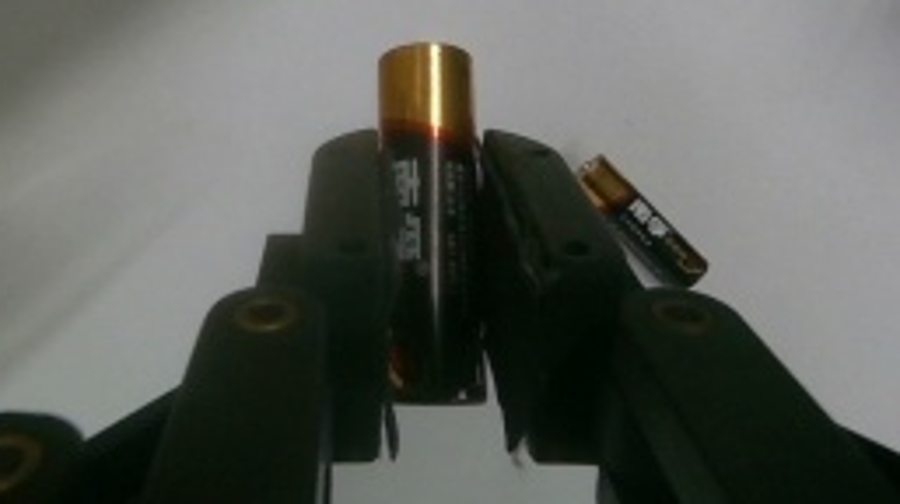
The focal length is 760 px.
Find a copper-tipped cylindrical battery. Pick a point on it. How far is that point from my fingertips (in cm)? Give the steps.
Where the fingertips would meet: at (426, 194), depth: about 11.2 cm
Copper-tipped cylindrical battery: at (425, 103), depth: about 9.0 cm
Forward = object depth - fingertip depth = 9.0 - 11.2 = -2.2 cm
Right of the fingertips: about -0.2 cm
Down from the fingertips: about -1.2 cm
Straight-line distance = sqrt(forward^2 + right^2 + down^2) = sqrt((-2.2)^2 + (-0.2)^2 + (-1.2)^2) = 2.5 cm
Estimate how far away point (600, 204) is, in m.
0.24
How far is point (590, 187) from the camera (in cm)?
23.9
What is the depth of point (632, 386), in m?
0.07
